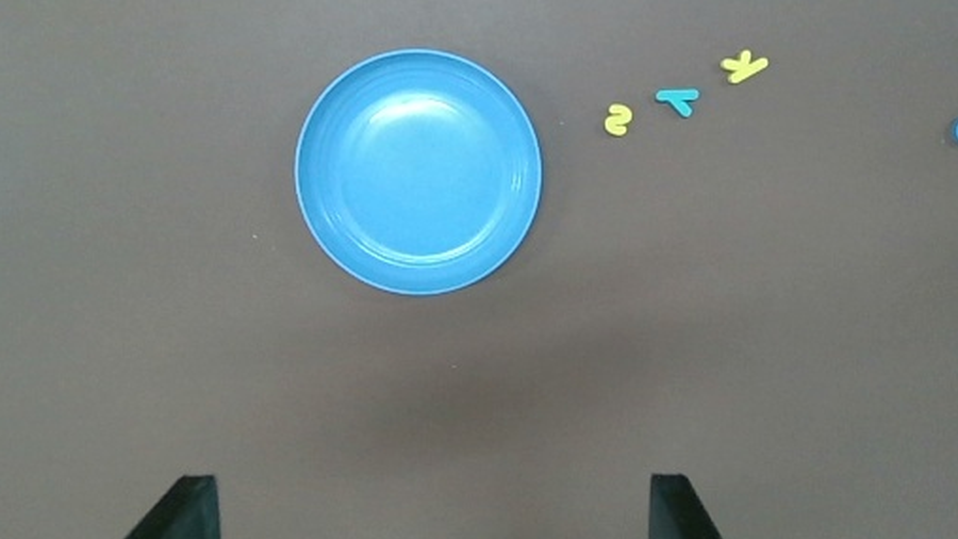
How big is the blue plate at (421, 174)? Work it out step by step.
Real span ≈ 19.8 cm
Opposite edges: (419, 49), (419, 294)
Span in pixels = 294 - 49 = 245 px
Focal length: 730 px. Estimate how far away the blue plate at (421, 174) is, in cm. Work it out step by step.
Distance = focal length * real span / span in pixels = 730 * 19.8 / 245 = 59.0 cm
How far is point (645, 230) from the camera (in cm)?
62.0
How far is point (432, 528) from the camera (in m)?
0.656
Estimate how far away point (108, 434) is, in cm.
64.0
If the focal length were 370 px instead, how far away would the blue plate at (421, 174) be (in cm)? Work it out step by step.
Distance = focal length * real span / span in pixels = 370 * 19.8 / 245 = 29.9 cm
